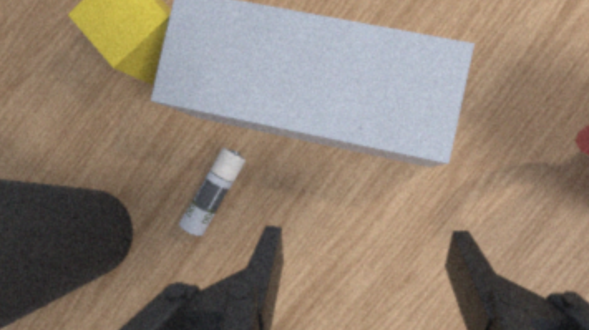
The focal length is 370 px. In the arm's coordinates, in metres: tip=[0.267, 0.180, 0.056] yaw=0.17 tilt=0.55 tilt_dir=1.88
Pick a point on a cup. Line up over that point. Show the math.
Cup: at (2, 254)
Spot straight below the gripper: (366, 217)
Offset right in the image ≈ -0.129 m
Offset up in the image ≈ -0.008 m
Image right, in the arm's axes = (cos(yaw), sin(yaw)) = (cos(0.17), sin(0.17)) = (0.986, 0.169)
Image up, in the arm's axes = (-sin(yaw), cos(yaw)) = (-0.169, 0.986)
Move = offset right · image right + offset up · image up = -0.129 · (0.986, 0.169) + (-0.008) · (-0.169, 0.986) = (-0.126, -0.030) m
Goal = tip + move = (0.267, 0.180) + (-0.126, -0.030) = (0.141, 0.150) m
Length of the move = √((-0.126)² + (-0.030)²) = 0.130 m
Lined up to begin with (within 0.02 m)? 0.130 ≥ 0.02, so no
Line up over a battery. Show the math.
Battery: at (213, 191)
Spot straight below the gripper: (366, 217)
Offset right in the image ≈ -0.084 m
Offset up in the image ≈ 0.013 m
Image right, in the arm's axes = (cos(yaw), sin(yaw)) = (cos(0.17), sin(0.17)) = (0.986, 0.169)
Image up, in the arm's axes = (-sin(yaw), cos(yaw)) = (-0.169, 0.986)
Move = offset right · image right + offset up · image up = -0.084 · (0.986, 0.169) + 0.013 · (-0.169, 0.986) = (-0.085, -0.001) m
Goal = tip + move = (0.267, 0.180) + (-0.085, -0.001) = (0.182, 0.179) m
Length of the move = √((-0.085)² + (-0.001)²) = 0.085 m
Lined up to begin with (within 0.02 m)? 0.085 ≥ 0.02, so no
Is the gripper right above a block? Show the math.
Block: at (314, 78)
Spot straight below the gripper: (366, 217)
Offset right in the image ≈ -0.024 m
Offset up in the image ≈ 0.066 m
Image right, in the arm's axes = (cos(yaw), sin(yaw)) = (cos(0.17), sin(0.17)) = (0.986, 0.169)
Image up, in the arm's axes = (-sin(yaw), cos(yaw)) = (-0.169, 0.986)
Move = offset right · image right + offset up · image up = -0.024 · (0.986, 0.169) + 0.066 · (-0.169, 0.986) = (-0.035, 0.061) m
Goal = tip + move = (0.267, 0.180) + (-0.035, 0.061) = (0.232, 0.241) m
Length of the move = √((-0.035)² + 0.061²) = 0.070 m
Lined up (within 0.02 m)? 0.070 ≥ 0.02, so no
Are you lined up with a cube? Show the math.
Cube: at (125, 24)
Spot straight below the gripper: (366, 217)
Offset right in the image ≈ -0.122 m
Offset up in the image ≈ 0.096 m
Image right, in the arm's axes = (cos(yaw), sin(yaw)) = (cos(0.17), sin(0.17)) = (0.986, 0.169)
Image up, in the arm's axes = (-sin(yaw), cos(yaw)) = (-0.169, 0.986)
Move = offset right · image right + offset up · image up = -0.122 · (0.986, 0.169) + 0.096 · (-0.169, 0.986) = (-0.137, 0.074) m
Goal = tip + move = (0.267, 0.180) + (-0.137, 0.074) = (0.130, 0.254) m
Length of the move = √((-0.137)² + 0.074²) = 0.156 m
Lined up (within 0.02 m)? 0.156 ≥ 0.02, so no
